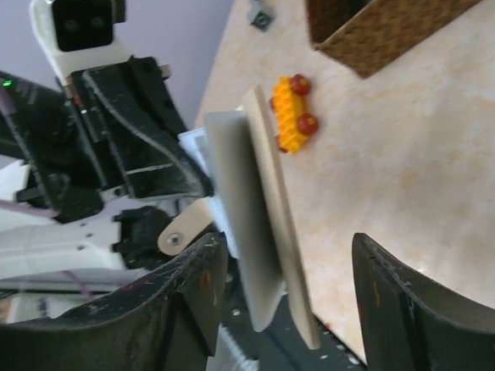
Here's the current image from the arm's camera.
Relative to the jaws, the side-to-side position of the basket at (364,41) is 7.1 centimetres to the right.
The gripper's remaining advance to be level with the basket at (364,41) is 25.8 centimetres.
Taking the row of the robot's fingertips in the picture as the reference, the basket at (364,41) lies above it.
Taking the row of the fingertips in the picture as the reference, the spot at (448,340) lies below it.
